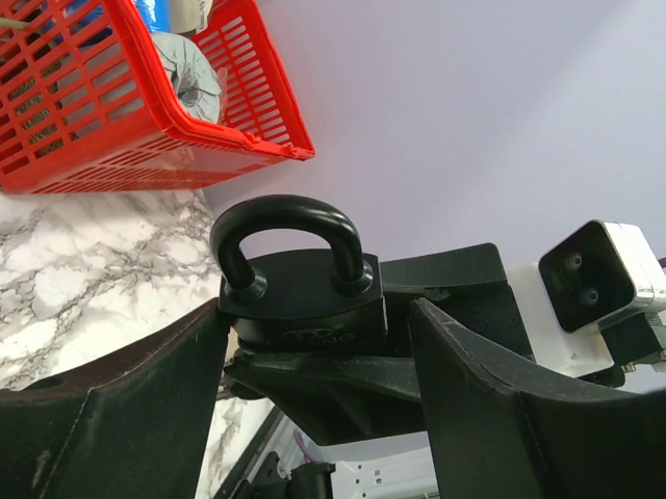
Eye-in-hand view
Range to the point at (36, 293)?
1) 420 mm
2) 813 mm
1
Camera distance of the point at (490, 447)?
1) 123 mm
2) 212 mm
3) 72 mm
3
What is the depth value of the point at (6, 316)?
1) 798 mm
2) 1653 mm
3) 385 mm
4) 3428 mm
3
